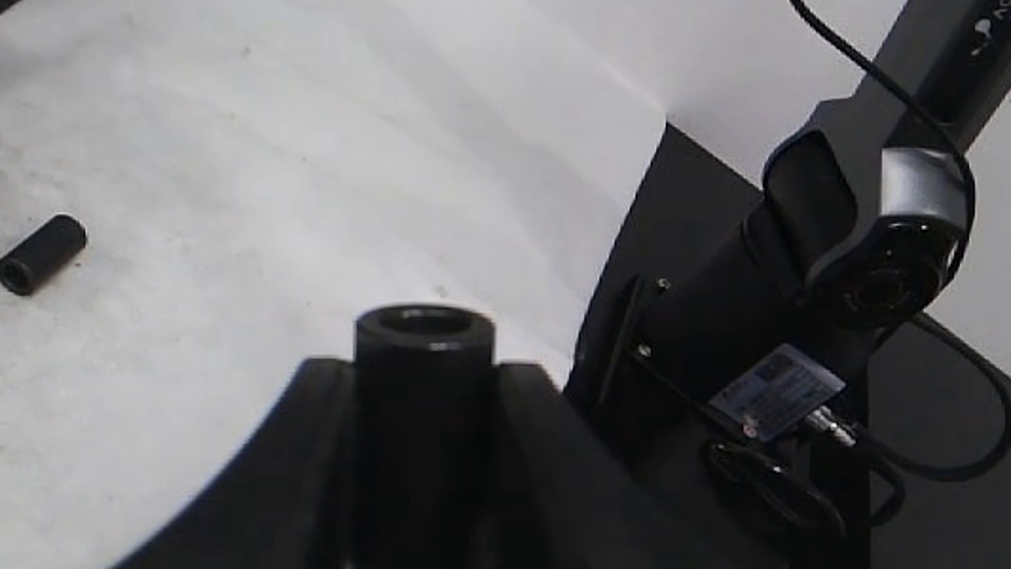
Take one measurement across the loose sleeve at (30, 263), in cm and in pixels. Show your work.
Actual size ≈ 3.6 cm
Edge pixels: (4, 285), (80, 225)
Apparent size = √((80 - 4)² + (285 - 225)²) = 97 px
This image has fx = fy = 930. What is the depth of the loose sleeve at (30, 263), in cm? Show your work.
Depth = focal length × actual size / apparent size = 930 × 3.6 / 97 = 34.5 cm
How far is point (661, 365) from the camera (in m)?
0.516
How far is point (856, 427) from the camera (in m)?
0.533
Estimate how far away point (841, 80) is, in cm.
71.2
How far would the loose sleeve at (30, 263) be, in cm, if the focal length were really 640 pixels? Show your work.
Depth = focal length × actual size / apparent size = 640 × 3.6 / 97 = 23.8 cm
